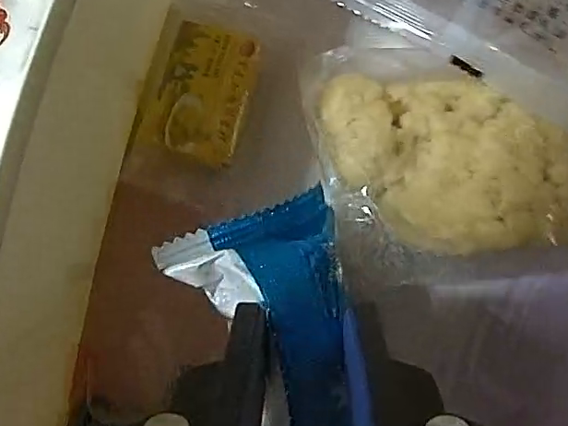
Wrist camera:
**how wide would u say the small yellow packet is
A rough figure will do.**
3 cm

**Which one is less deep in the scene, the white bin or the small yellow packet?**
the white bin

**Determine the length of the small yellow packet. A rough figure will do.**
4 cm

